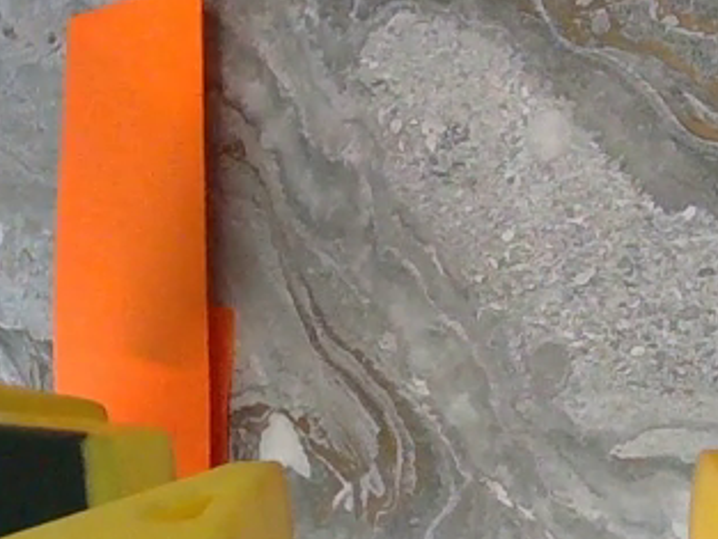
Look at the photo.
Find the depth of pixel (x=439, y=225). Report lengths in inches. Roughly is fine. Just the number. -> 9
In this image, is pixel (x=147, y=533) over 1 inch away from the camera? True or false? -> True.
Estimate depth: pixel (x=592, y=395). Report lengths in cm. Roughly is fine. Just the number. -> 20
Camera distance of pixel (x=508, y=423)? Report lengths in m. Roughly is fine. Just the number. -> 0.22
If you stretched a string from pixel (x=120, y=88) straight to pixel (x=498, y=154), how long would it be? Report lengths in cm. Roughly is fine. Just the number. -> 16
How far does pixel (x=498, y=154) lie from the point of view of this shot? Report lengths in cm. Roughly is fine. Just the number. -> 22
